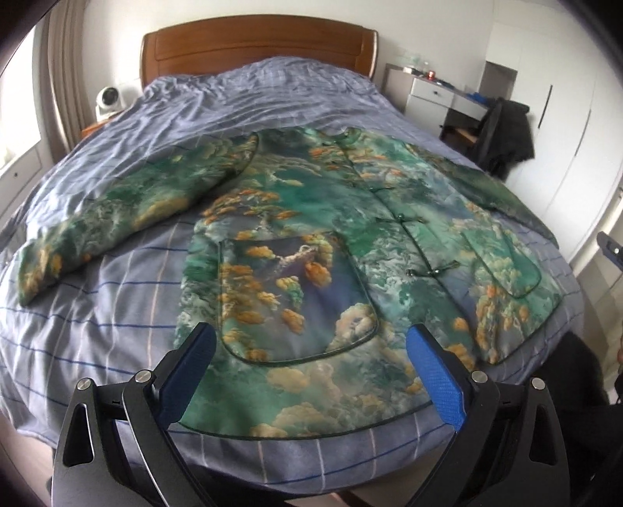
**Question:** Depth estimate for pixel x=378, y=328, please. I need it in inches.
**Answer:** around 7.9 in

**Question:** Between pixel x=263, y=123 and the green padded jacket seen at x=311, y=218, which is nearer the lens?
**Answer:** the green padded jacket seen at x=311, y=218

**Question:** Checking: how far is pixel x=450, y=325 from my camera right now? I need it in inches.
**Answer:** around 7.8 in

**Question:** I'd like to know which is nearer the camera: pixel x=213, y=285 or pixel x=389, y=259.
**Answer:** pixel x=213, y=285

